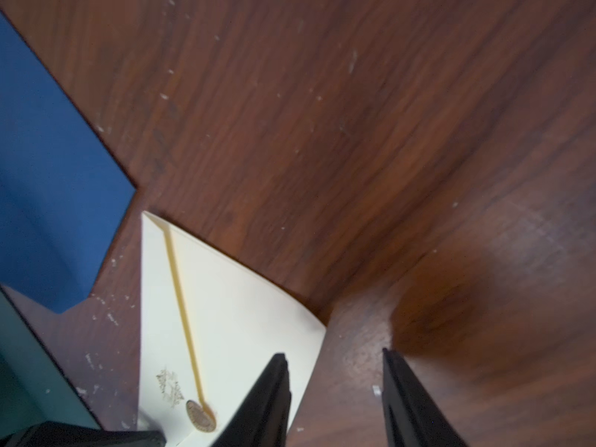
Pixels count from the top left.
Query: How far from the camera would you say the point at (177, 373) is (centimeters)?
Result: about 17.4 cm
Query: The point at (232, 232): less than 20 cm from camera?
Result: yes
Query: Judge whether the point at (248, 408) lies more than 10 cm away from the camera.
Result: no
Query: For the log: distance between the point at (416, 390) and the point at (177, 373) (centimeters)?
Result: about 16.1 cm
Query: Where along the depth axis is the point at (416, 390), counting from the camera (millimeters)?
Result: about 69 mm
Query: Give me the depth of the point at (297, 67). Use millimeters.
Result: about 96 mm
